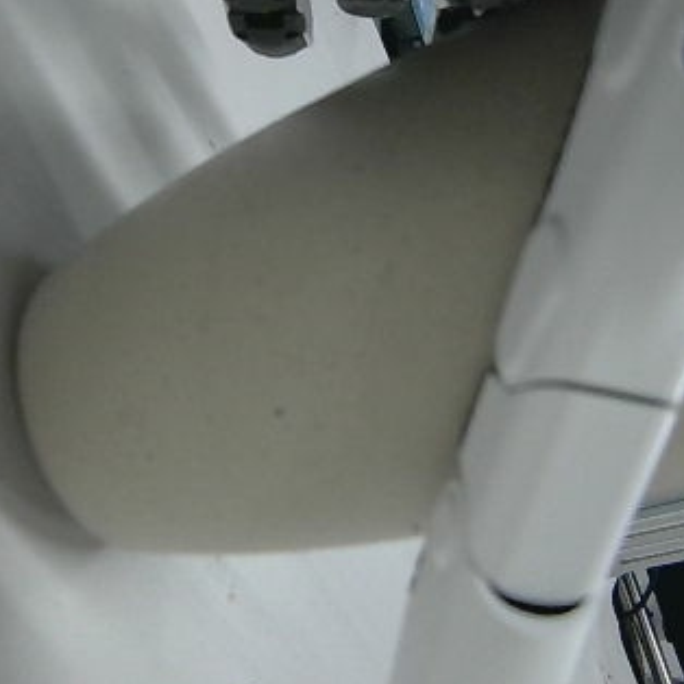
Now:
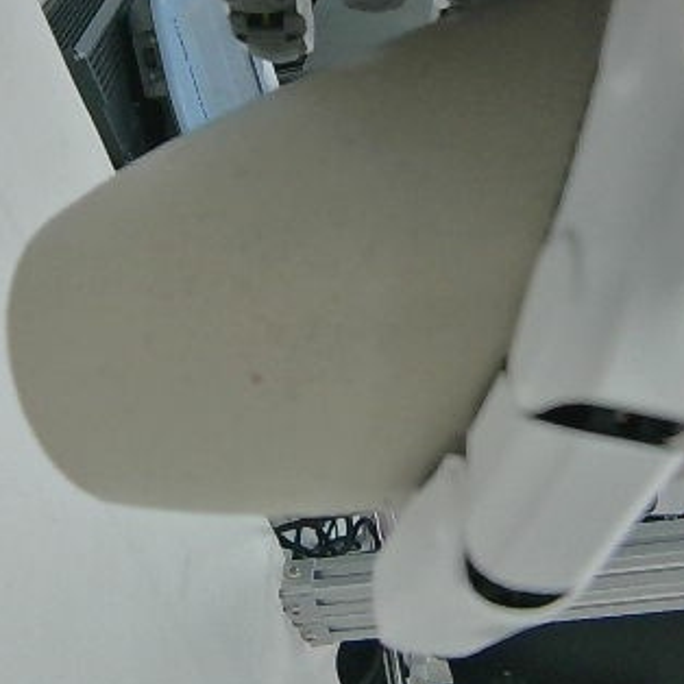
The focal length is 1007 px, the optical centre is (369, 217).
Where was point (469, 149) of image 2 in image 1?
moved
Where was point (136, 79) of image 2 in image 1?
hidden
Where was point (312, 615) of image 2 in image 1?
hidden
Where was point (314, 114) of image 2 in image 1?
moved
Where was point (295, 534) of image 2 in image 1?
hidden
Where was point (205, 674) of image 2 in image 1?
hidden
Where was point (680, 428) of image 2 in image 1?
on the gripper
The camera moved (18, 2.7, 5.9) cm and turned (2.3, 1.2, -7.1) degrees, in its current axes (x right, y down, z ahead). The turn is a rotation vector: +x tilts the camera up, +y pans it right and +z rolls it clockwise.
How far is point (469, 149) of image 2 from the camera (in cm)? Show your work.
In image 1: it moved, so can't triangulate
Estimated depth ≈ 10.9 cm
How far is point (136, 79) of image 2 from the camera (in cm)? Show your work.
In image 1: hidden, so can't triangulate
Estimated depth ≈ 68.1 cm
